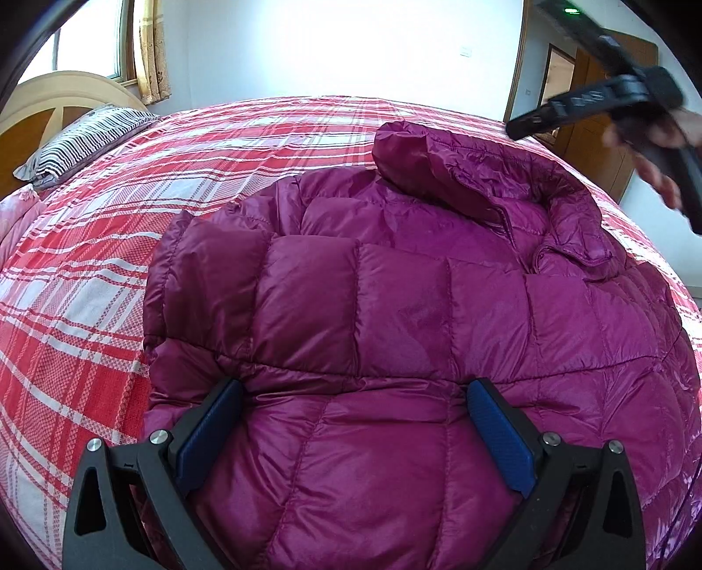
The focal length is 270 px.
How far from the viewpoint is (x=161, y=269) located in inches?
3.87

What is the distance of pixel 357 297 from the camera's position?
0.108 metres

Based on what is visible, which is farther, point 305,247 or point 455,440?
point 305,247

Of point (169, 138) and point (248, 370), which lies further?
point (169, 138)

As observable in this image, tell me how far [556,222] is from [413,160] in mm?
150

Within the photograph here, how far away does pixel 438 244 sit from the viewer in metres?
0.145

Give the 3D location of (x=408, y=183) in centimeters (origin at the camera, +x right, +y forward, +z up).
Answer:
(3.8, 17.0, 8.2)

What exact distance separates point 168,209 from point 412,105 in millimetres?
938

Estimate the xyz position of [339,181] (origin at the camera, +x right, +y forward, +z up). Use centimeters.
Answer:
(-0.9, 17.4, 8.4)

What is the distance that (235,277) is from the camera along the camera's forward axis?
0.105 metres

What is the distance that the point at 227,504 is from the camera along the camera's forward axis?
0.063 metres

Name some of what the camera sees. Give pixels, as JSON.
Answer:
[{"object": "curved wooden headboard", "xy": [53, 97]}, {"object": "striped pillow", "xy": [84, 140]}, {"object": "brown door", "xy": [614, 145]}]

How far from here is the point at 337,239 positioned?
0.125m

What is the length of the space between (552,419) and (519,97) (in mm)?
4191

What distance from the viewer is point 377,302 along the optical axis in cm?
10.7

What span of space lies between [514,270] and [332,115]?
1.756ft

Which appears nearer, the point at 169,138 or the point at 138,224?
the point at 138,224

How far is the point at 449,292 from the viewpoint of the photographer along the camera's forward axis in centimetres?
11.4
